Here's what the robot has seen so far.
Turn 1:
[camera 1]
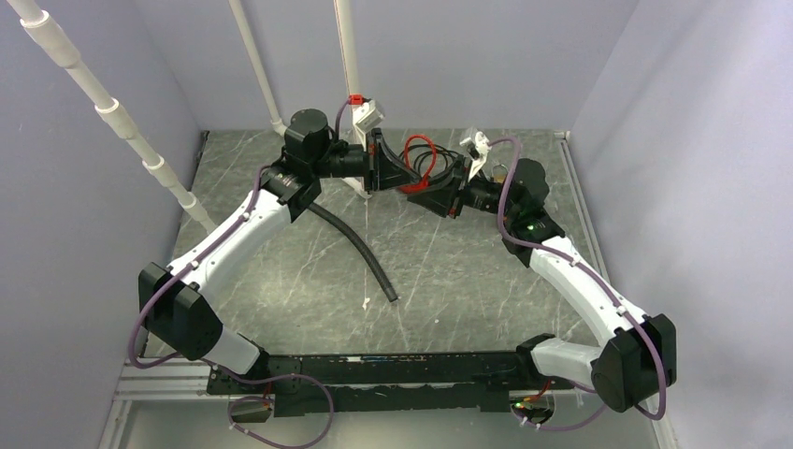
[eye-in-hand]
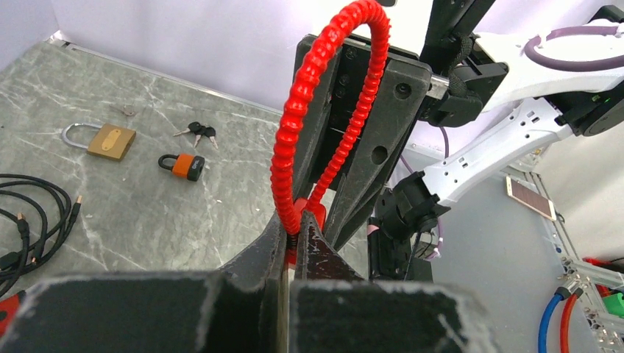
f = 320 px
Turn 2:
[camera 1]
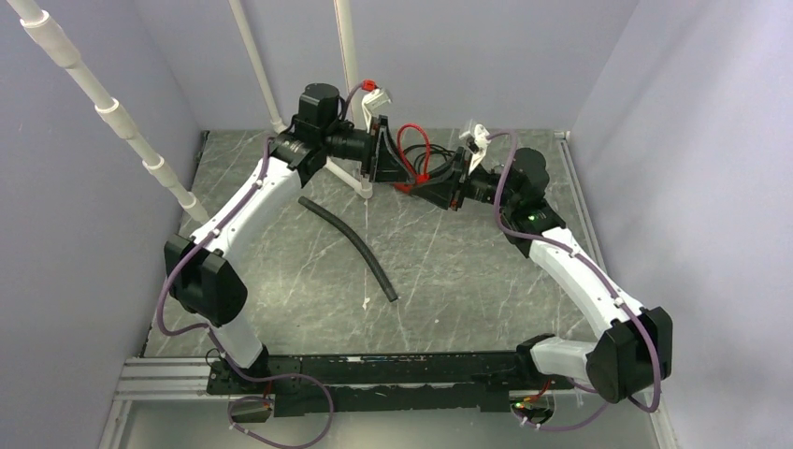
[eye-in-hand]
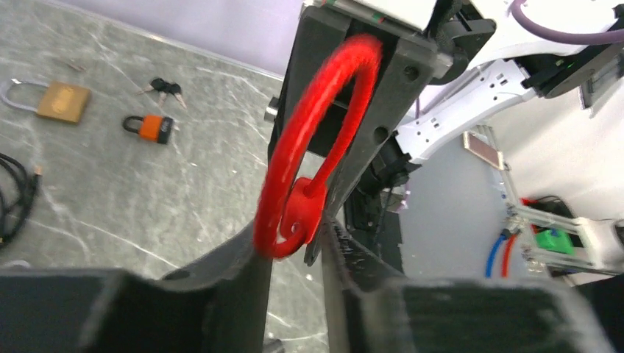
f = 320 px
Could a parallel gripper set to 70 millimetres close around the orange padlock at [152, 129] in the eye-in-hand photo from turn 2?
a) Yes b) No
a)
